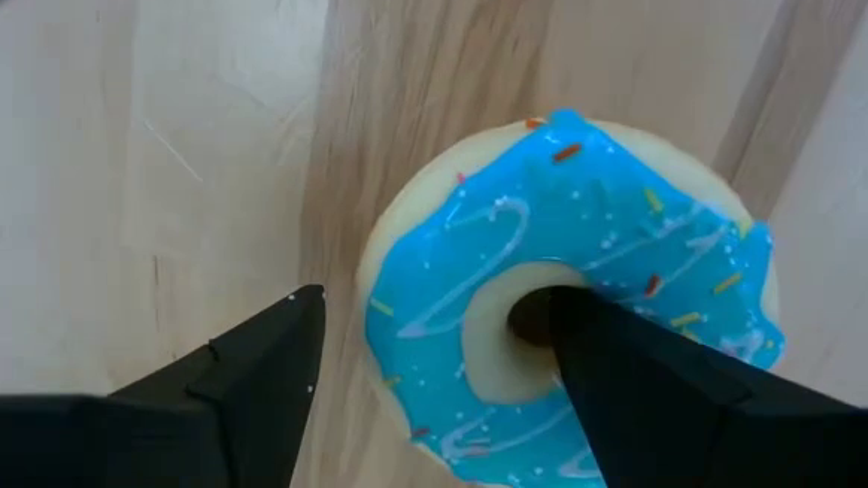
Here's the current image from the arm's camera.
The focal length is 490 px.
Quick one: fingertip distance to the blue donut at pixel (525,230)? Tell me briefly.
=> roughly 3.5 cm
